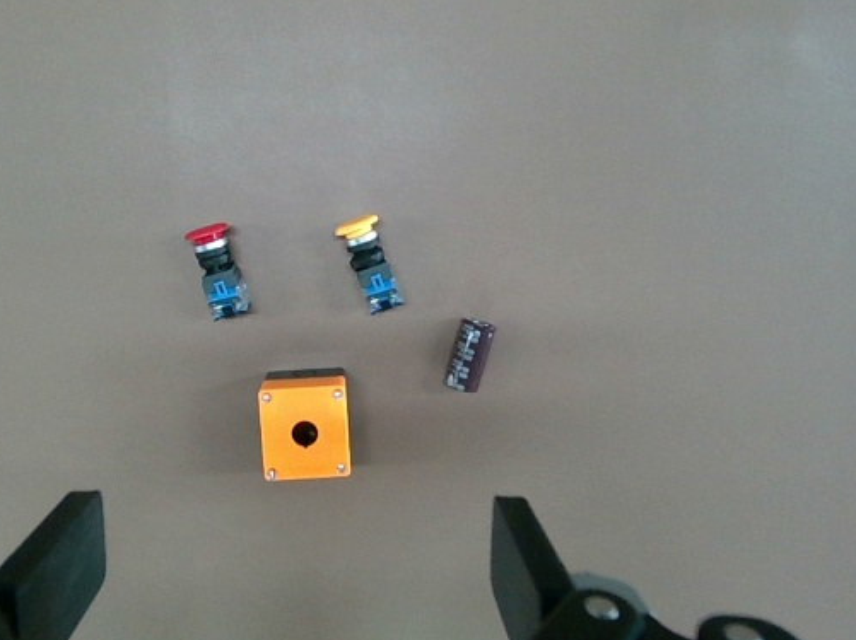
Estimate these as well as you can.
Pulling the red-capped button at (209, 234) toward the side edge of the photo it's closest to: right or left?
left

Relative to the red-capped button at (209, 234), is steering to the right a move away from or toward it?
away from

